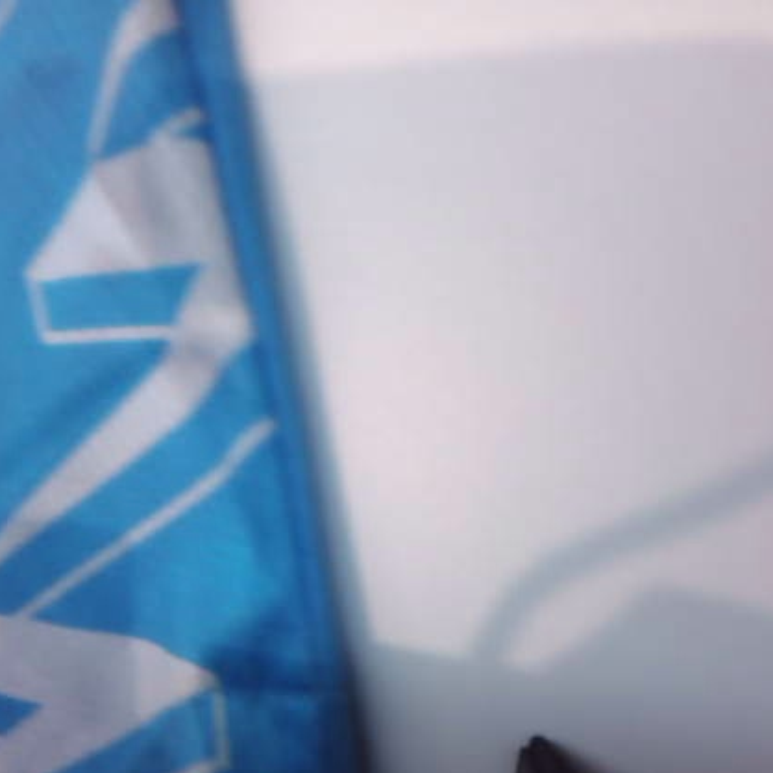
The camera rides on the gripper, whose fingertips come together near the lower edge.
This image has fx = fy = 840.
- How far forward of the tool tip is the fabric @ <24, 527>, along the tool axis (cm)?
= 5.4
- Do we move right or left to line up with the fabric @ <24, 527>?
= left
